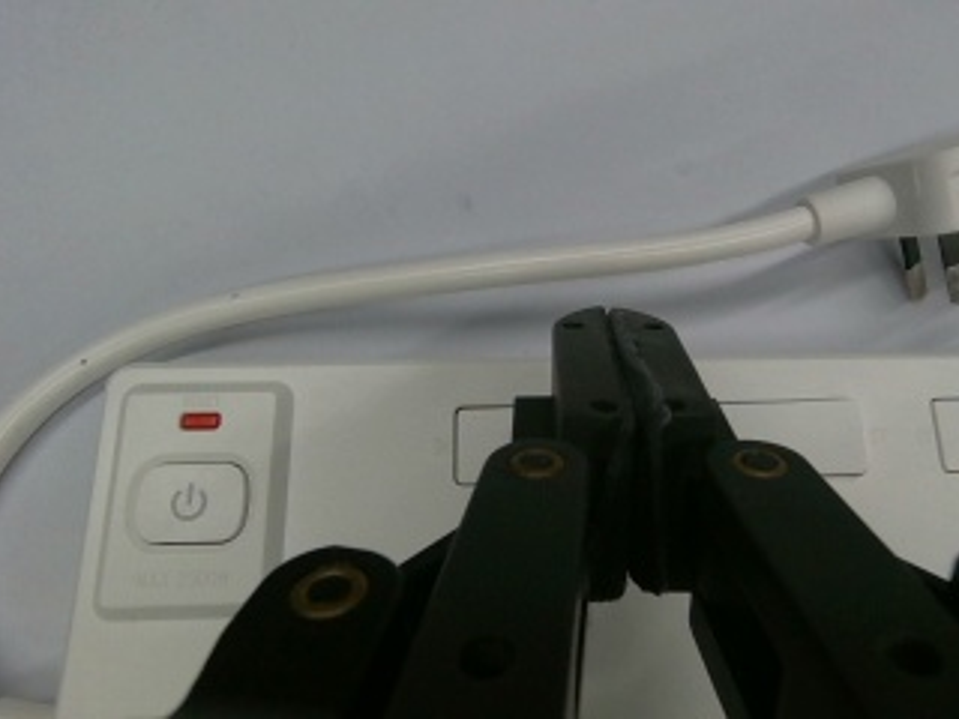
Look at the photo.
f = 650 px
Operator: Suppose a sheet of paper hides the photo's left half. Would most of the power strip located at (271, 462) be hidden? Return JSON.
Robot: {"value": "yes"}
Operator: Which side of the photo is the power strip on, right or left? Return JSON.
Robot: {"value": "left"}
